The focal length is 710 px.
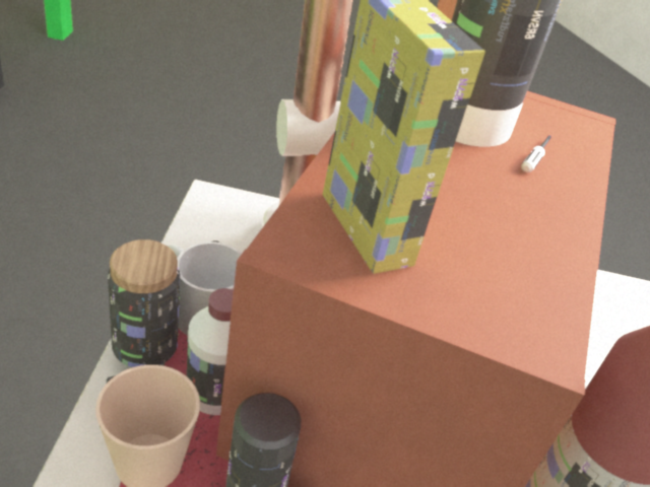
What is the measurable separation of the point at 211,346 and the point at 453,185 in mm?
262

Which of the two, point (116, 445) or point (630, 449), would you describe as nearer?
point (630, 449)

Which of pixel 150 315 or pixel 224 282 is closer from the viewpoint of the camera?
pixel 150 315

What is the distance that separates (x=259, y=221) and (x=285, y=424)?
43.3cm

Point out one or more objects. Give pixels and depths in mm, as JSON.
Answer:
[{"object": "cup", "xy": [147, 420], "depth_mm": 668}, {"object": "jar", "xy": [143, 302], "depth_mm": 668}, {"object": "screwdriver", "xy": [534, 156], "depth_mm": 665}, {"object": "box", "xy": [397, 126], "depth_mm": 460}]

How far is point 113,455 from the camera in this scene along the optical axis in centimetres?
60.2

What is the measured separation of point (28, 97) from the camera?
2402mm

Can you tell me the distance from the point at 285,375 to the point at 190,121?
2.00 m

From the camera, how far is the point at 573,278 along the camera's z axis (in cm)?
55.8

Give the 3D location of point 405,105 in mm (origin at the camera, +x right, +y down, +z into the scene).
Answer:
(51, -87, 447)

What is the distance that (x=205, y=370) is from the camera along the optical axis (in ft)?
2.19

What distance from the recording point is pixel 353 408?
562 mm

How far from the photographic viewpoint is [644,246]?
231.9cm

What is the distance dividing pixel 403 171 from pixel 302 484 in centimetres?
33.5

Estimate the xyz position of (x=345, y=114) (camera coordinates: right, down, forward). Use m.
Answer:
(0.015, -0.095, 0.526)

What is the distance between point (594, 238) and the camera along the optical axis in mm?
602

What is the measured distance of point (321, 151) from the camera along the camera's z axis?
63.6 centimetres

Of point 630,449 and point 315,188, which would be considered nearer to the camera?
point 630,449
